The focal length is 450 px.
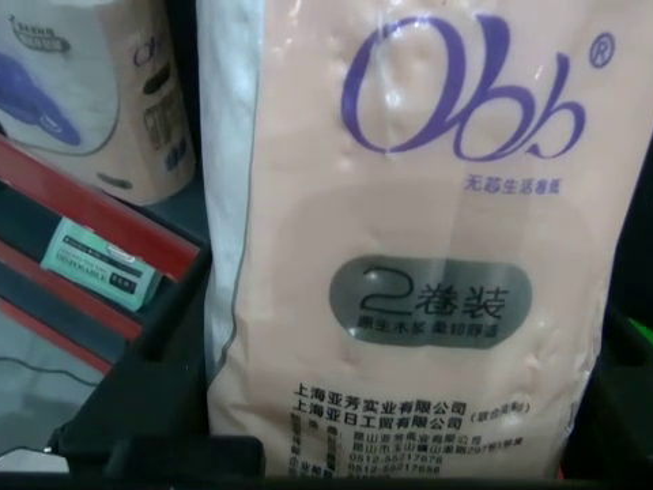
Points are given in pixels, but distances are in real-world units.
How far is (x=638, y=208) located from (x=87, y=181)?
1.695ft

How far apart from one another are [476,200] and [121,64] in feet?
0.78

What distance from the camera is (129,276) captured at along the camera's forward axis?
0.72 m

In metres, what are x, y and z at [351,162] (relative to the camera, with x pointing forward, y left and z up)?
(0.064, -0.004, 0.012)

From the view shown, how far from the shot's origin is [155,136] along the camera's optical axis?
30.5 cm

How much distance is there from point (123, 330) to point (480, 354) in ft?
2.48

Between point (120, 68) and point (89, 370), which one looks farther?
point (89, 370)

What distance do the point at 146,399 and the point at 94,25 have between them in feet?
0.67

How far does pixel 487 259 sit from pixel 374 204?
1.9 cm

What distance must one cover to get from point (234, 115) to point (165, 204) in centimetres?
33.0

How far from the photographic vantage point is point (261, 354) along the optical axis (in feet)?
0.25

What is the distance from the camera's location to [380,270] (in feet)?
0.23

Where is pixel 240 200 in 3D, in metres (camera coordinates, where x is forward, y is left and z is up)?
(0.070, 0.013, 0.007)

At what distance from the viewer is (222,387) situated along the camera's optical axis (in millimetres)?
81

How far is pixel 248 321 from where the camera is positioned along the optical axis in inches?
2.95

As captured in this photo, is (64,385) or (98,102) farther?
(64,385)

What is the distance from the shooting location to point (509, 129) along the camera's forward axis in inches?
2.40

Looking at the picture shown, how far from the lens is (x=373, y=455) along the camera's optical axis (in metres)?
0.08

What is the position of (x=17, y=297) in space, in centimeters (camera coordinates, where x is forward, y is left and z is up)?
(104.1, 69.5, -11.8)

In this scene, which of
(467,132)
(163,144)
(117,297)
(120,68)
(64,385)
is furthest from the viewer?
(64,385)

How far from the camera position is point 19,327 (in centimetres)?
112.2

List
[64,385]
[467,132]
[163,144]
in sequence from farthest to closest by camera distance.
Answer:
[64,385] → [163,144] → [467,132]

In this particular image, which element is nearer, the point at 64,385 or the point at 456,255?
the point at 456,255
